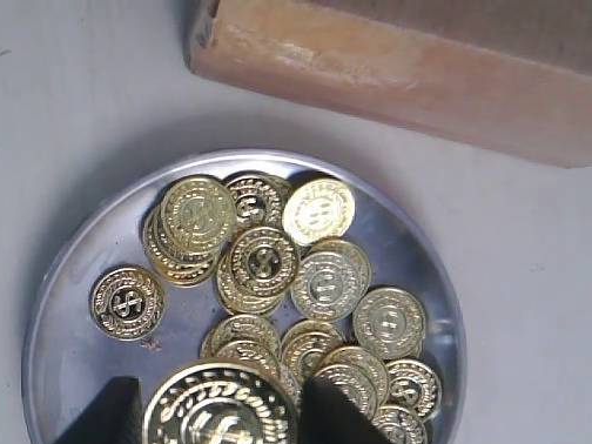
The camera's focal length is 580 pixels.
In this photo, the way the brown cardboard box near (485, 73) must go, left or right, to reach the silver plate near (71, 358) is left.
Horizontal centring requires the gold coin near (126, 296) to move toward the right.
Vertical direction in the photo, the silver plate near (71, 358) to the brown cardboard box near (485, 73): up.
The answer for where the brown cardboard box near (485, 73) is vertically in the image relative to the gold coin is up.
